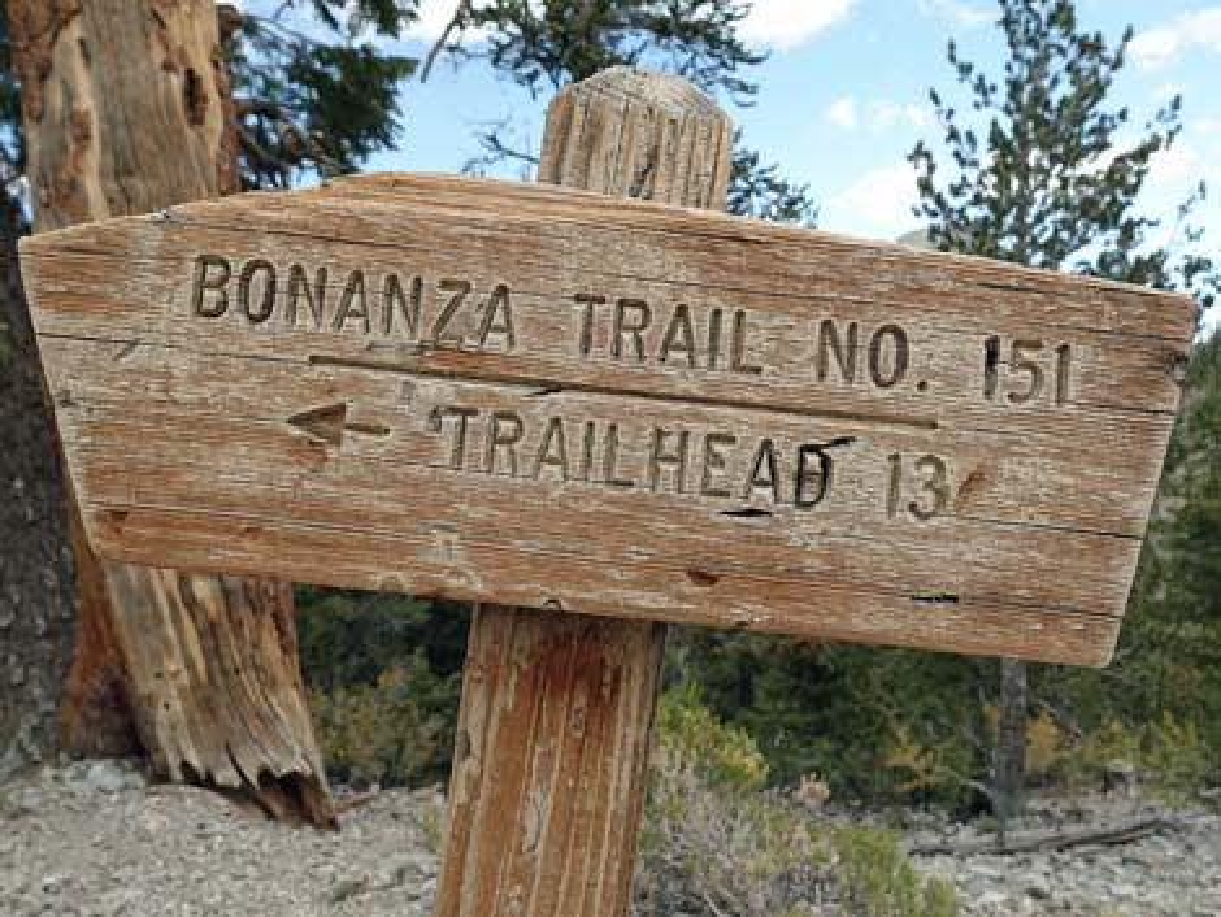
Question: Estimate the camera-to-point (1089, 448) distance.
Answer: 37.6 inches

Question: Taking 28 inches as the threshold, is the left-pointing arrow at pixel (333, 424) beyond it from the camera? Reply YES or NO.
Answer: YES

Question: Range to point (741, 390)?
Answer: 37.5 inches

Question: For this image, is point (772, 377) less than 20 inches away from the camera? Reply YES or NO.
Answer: NO

